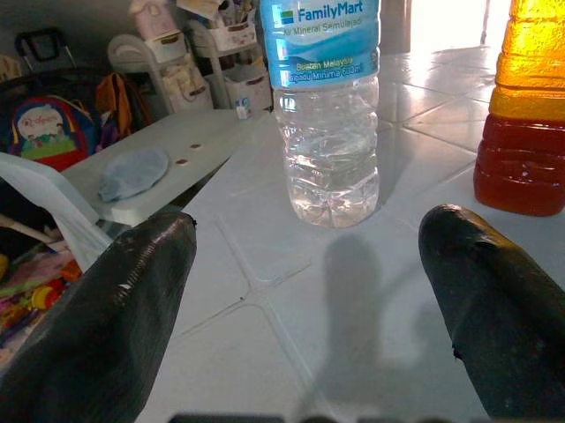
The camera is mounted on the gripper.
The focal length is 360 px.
What's the distance from my viewpoint to the surface at 157,278 in centimetres?
approximately 7.5 centimeters

Would the surface at 177,39 be more than 80 centimeters from the camera in this shot?
yes

Estimate how far from the lens the surface at 490,322 is. Give it in centimetres.
approximately 6.9 centimeters

